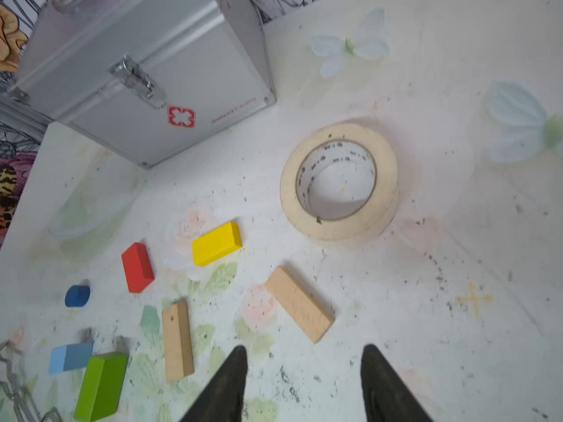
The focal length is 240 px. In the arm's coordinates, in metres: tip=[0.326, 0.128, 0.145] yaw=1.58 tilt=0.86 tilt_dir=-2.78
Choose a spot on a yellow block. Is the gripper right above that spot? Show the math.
Yellow block: pixel (220, 242)
Spot straight below the gripper: (359, 329)
Offset right in the picture ~ -0.154 m
Offset up in the picture ~ 0.088 m
Picture right, in the arm's axes = (cos(yaw), sin(yaw)) = (cos(1.58), sin(1.58)) = (-0.009, 1.000)
Picture up, in the arm's axes = (-sin(yaw), cos(yaw)) = (-1.000, -0.009)
Move = offset right * picture right + offset up * picture up = -0.154 * (-0.009, 1.000) + 0.088 * (-1.000, -0.009) = (-0.087, -0.155) m
New position = tip + move = (0.326, 0.128) + (-0.087, -0.155) = (0.239, -0.027) m
Distance to move = sqrt((-0.087)**2 + (-0.155)**2) = 0.178 m
Lined up (within 0.02 m)? 0.178 >= 0.02, so no
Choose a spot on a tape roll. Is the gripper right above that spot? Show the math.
Tape roll: pixel (342, 142)
Spot straight below the gripper: (359, 329)
Offset right in the picture ~ 0.003 m
Offset up in the picture ~ 0.166 m
Picture right, in the arm's axes = (cos(yaw), sin(yaw)) = (cos(1.58), sin(1.58)) = (-0.009, 1.000)
Picture up, in the arm's axes = (-sin(yaw), cos(yaw)) = (-1.000, -0.009)
Move = offset right * picture right + offset up * picture up = 0.003 * (-0.009, 1.000) + 0.166 * (-1.000, -0.009) = (-0.166, 0.002) m
New position = tip + move = (0.326, 0.128) + (-0.166, 0.002) = (0.160, 0.130) m
Distance to move = sqrt((-0.166)**2 + 0.002**2) = 0.166 m
Lined up (within 0.02 m)? 0.166 >= 0.02, so no
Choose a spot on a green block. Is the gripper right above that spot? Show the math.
Green block: pixel (105, 370)
Spot straight below the gripper: (359, 329)
Offset right in the picture ~ -0.294 m
Offset up in the picture ~ -0.044 m
Picture right, in the arm's axes = (cos(yaw), sin(yaw)) = (cos(1.58), sin(1.58)) = (-0.009, 1.000)
Picture up, in the arm's axes = (-sin(yaw), cos(yaw)) = (-1.000, -0.009)
Move = offset right * picture right + offset up * picture up = -0.294 * (-0.009, 1.000) + (-0.044) * (-1.000, -0.009) = (0.047, -0.294) m
New position = tip + move = (0.326, 0.128) + (0.047, -0.294) = (0.373, -0.166) m
Distance to move = sqrt(0.047**2 + (-0.294)**2) = 0.298 m
Lined up (within 0.02 m)? 0.298 >= 0.02, so no
